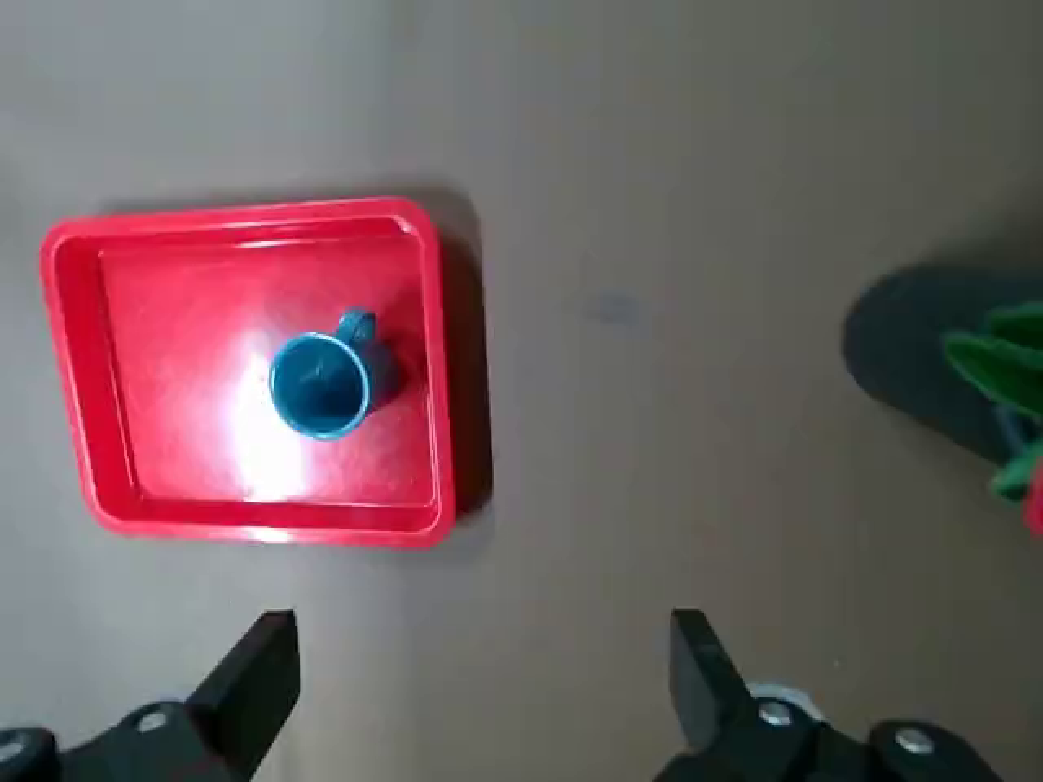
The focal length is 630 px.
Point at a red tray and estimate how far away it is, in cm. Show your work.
Position in the image: (175, 305)
Opposite edges: (237, 207), (257, 540)
Apparent span = √((257 − 237)² + (540 − 207)²) = 334 px
Real span ≈ 26.3 cm
Distance = focal length × real span ÷ apparent span = 630 × 26.3 ÷ 334 = 49.6 cm
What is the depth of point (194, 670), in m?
0.591
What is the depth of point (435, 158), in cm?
45.8
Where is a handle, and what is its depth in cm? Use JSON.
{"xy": [356, 329], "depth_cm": 44.0}
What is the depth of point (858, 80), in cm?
40.3
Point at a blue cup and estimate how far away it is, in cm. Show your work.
Position in the image: (328, 382)
Opposite edges: (276, 408), (388, 352)
Apparent span = √((388 − 276)² + (408 − 352)²) = 125 px
Real span ≈ 9.0 cm
Distance = focal length × real span ÷ apparent span = 630 × 9.0 ÷ 125 = 45.4 cm
